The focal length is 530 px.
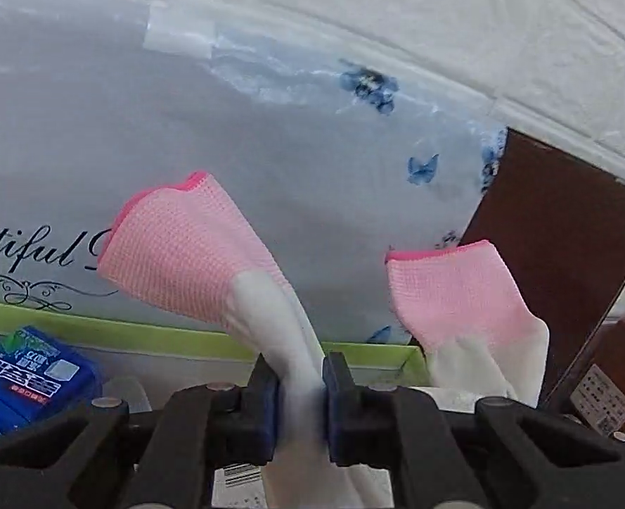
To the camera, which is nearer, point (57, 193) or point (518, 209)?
point (57, 193)

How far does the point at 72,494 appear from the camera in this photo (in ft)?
0.212

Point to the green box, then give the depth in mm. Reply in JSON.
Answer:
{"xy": [183, 334], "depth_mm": 273}

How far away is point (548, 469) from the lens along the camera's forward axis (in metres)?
0.071

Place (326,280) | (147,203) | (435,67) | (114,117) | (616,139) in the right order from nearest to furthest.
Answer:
(147,203) → (114,117) → (435,67) → (326,280) → (616,139)

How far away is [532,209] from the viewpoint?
1.025 feet

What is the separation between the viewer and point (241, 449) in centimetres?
9.7

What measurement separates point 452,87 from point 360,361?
0.572 ft

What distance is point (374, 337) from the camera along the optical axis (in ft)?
1.076

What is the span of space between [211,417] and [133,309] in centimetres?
18.3

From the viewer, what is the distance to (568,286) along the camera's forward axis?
371mm

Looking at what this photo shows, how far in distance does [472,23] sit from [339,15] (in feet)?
0.254

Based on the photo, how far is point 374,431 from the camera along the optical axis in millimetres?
98

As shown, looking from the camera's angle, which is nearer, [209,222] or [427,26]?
[209,222]

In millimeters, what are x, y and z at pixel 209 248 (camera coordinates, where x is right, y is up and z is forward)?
(-30, 2, 150)

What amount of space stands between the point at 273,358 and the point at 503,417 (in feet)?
0.211

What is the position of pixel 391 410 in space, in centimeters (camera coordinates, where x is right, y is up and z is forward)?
(1.6, -3.0, 9.9)

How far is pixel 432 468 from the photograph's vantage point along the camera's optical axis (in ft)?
0.241
